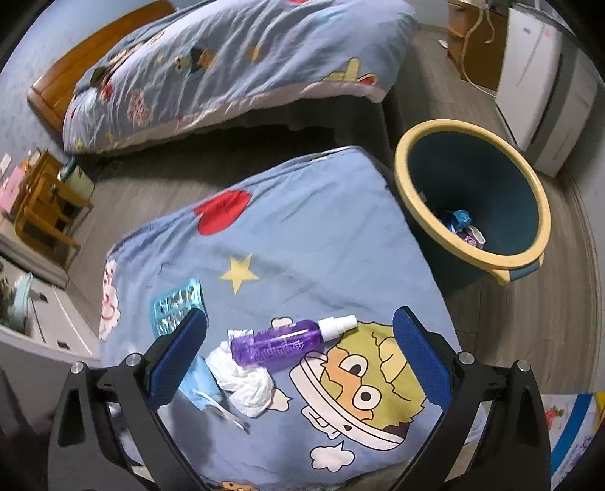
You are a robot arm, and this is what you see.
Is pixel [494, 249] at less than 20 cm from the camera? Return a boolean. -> False
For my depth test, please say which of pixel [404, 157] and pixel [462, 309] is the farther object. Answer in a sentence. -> I think pixel [462, 309].
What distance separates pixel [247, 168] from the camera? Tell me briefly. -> Roughly 70 cm.
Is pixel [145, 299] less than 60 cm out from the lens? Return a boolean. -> True
